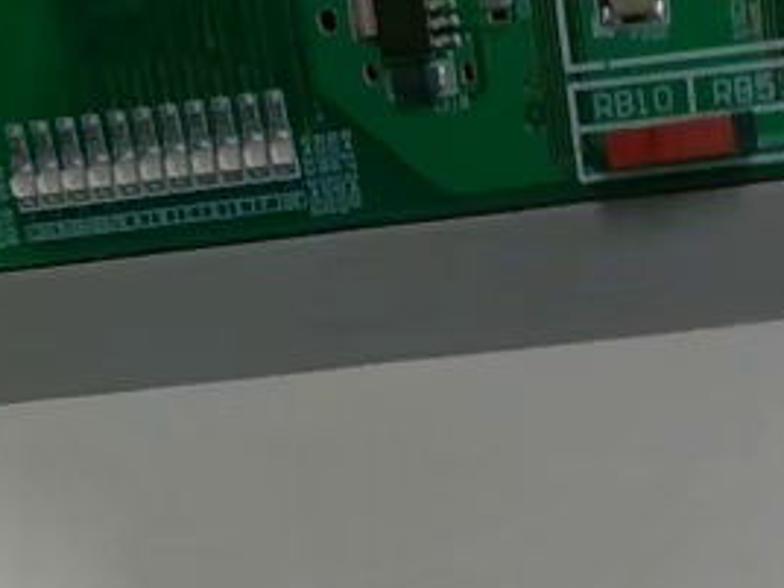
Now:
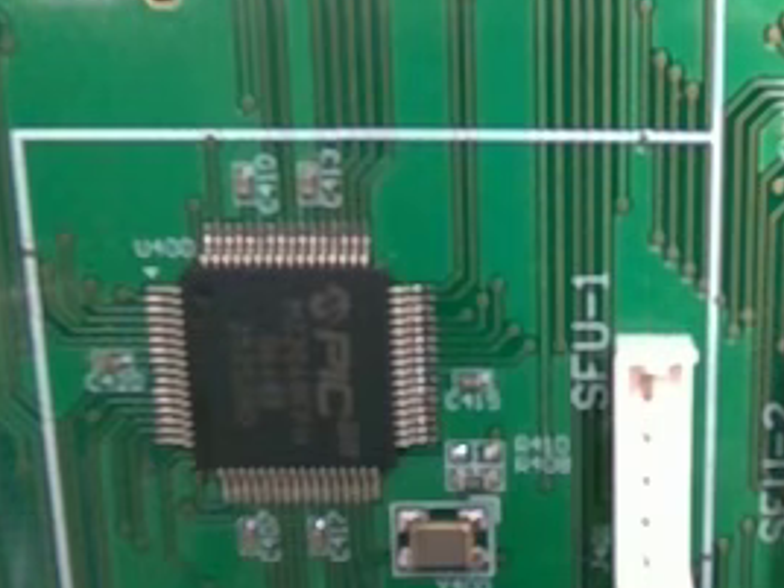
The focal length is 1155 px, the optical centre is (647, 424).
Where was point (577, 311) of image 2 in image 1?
out of view
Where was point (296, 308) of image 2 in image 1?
out of view
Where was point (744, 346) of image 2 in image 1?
out of view
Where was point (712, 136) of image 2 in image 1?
out of view
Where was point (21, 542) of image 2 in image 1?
out of view
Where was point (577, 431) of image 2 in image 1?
out of view
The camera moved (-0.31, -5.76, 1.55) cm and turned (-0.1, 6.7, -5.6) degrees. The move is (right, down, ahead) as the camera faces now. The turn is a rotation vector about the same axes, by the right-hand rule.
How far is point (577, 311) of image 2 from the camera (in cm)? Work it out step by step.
Same point in image 1: out of view, so can't triangulate
Depth: about 5.5 cm
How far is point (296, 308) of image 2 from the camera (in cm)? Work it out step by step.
Same point in image 1: out of view, so can't triangulate
Depth: about 5.4 cm
